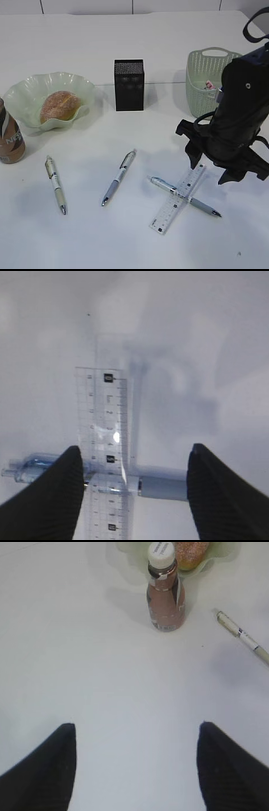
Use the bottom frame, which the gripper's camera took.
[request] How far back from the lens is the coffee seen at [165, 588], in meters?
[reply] The depth is 0.386 meters.
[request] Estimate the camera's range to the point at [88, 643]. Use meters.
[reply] 0.508 meters.
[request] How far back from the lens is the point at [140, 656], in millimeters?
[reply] Roughly 483 millimeters.
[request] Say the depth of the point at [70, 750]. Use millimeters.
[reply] Estimated at 109 millimeters.
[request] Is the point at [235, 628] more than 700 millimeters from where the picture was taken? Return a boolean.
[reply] false
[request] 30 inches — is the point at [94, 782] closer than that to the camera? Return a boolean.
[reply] true
